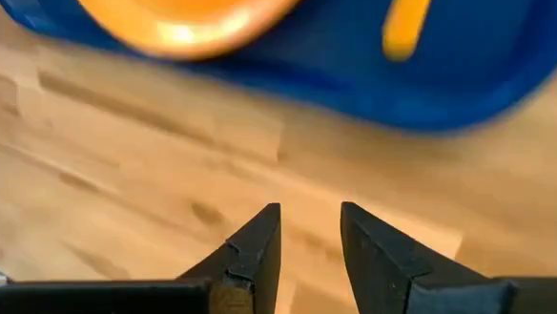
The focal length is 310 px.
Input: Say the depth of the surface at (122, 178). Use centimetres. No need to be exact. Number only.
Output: 32
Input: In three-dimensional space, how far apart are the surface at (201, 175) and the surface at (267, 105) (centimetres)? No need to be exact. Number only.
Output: 9
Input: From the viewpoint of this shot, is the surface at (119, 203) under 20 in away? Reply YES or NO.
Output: YES
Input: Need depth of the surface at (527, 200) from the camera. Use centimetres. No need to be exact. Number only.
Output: 19
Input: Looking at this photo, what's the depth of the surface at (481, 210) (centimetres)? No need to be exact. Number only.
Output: 20
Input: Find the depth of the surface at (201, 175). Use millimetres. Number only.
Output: 284
